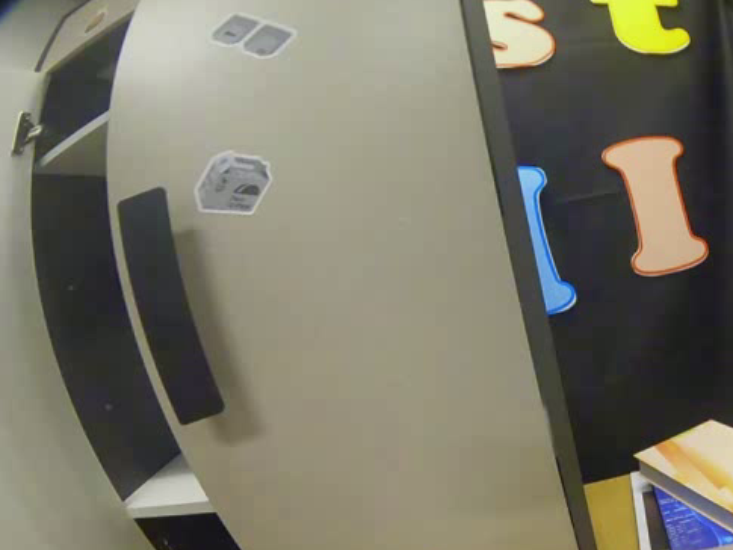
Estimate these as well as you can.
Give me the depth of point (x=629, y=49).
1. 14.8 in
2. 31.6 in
2
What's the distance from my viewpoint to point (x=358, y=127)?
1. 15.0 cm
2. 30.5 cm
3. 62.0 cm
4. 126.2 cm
2
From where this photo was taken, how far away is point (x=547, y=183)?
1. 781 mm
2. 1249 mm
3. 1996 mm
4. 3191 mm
1
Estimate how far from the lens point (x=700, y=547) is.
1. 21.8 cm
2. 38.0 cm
2
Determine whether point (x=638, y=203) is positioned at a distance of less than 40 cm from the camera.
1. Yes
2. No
2
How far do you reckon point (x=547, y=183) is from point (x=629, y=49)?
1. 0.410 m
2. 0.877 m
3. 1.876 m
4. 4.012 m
1
